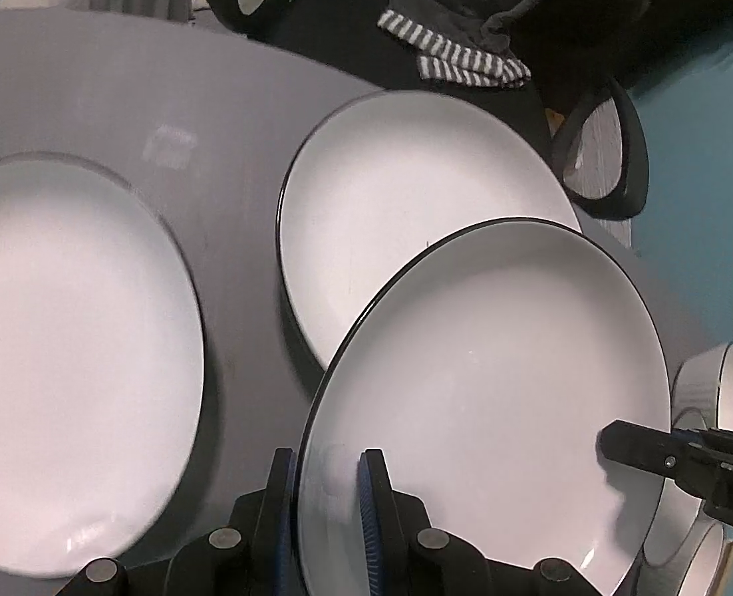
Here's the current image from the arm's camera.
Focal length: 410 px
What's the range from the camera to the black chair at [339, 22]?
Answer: roughly 47.4 centimetres
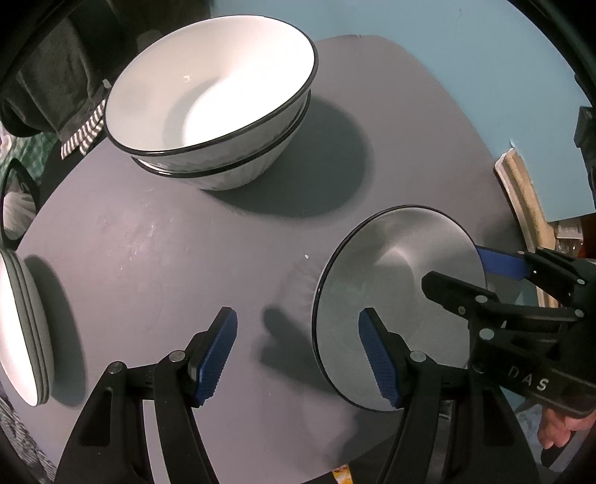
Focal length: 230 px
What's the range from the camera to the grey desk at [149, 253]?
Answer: roughly 13.5 centimetres
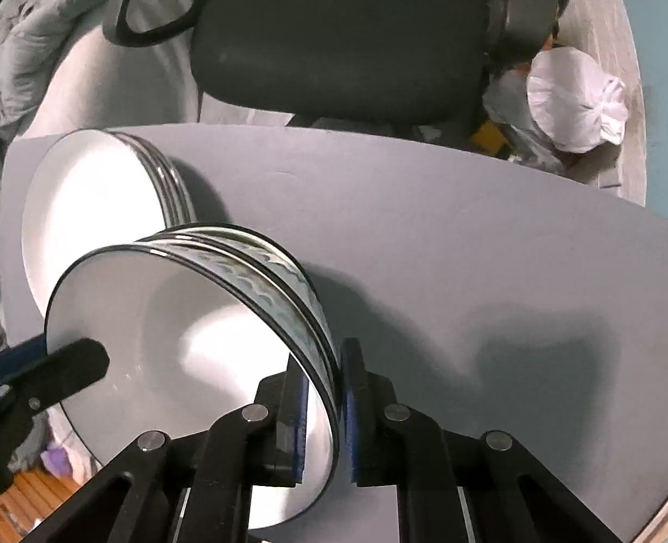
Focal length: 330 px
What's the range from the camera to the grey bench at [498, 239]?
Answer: roughly 16.7 centimetres
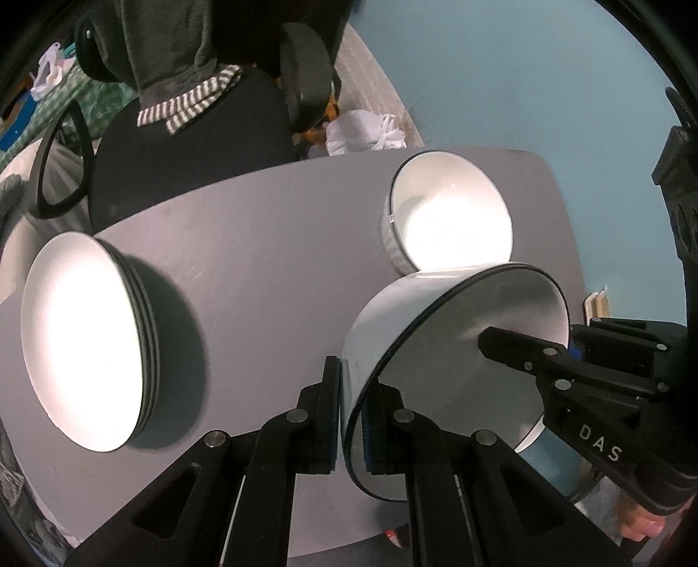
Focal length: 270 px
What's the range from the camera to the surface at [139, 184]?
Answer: roughly 35.0 centimetres
